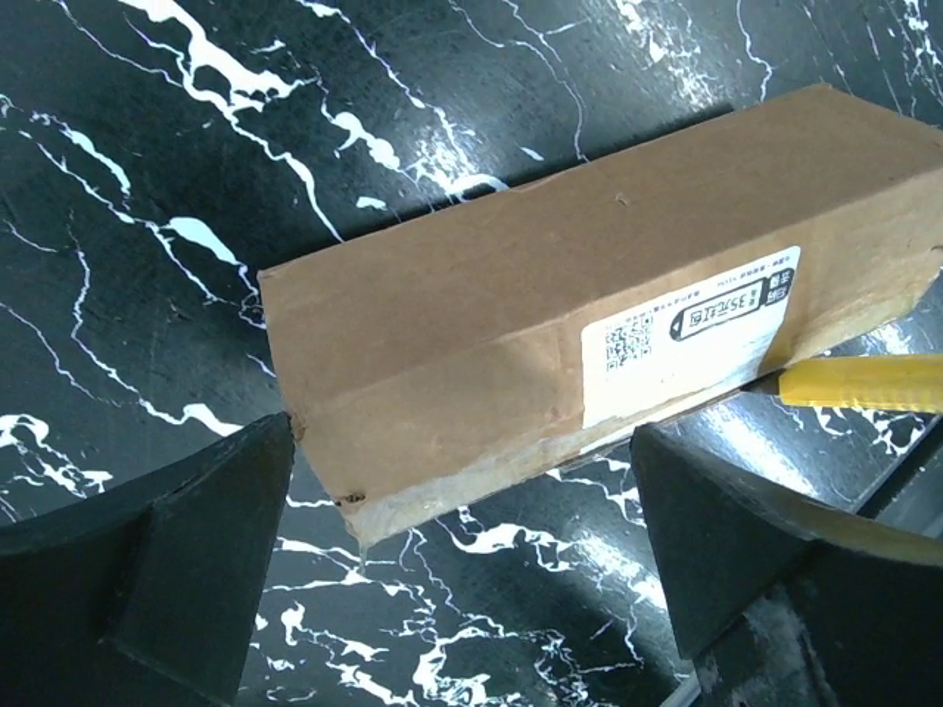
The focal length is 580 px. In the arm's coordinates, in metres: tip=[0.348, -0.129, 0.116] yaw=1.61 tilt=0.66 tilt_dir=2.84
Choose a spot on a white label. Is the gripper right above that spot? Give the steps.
White label: at (705, 335)
Going straight down, the gripper lands at: (457, 420)
Offset right in the image ≈ 0.084 m
Offset up in the image ≈ 0.019 m
Image right, in the arm's axes = (cos(yaw), sin(yaw)) = (cos(1.61), sin(1.61)) = (-0.039, 0.999)
Image up, in the arm's axes = (-sin(yaw), cos(yaw)) = (-0.999, -0.039)
Move = offset right × image right + offset up × image up = 0.084 × (-0.039, 0.999) + 0.019 × (-0.999, -0.039) = (-0.022, 0.083) m
New position = tip + move = (0.348, -0.129) + (-0.022, 0.083) = (0.326, -0.046) m
Distance to move = √((-0.022)² + 0.083²) = 0.086 m
Lined up (within 0.02 m)? 0.086 ≥ 0.02, so no
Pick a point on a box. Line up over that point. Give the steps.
Box: at (460, 346)
Going straight down, the gripper lands at: (457, 420)
Offset right in the image ≈ 0.001 m
Offset up in the image ≈ 0.021 m
Image right, in the arm's axes = (cos(yaw), sin(yaw)) = (cos(1.61), sin(1.61)) = (-0.039, 0.999)
Image up, in the arm's axes = (-sin(yaw), cos(yaw)) = (-0.999, -0.039)
Move = offset right × image right + offset up × image up = 0.001 × (-0.039, 0.999) + 0.021 × (-0.999, -0.039) = (-0.021, 0.000) m
New position = tip + move = (0.348, -0.129) + (-0.021, 0.000) = (0.327, -0.129) m
Distance to move = √((-0.021)² + 0.000²) = 0.021 m
Lined up to begin with (within 0.02 m)? 0.021 ≥ 0.02, so no
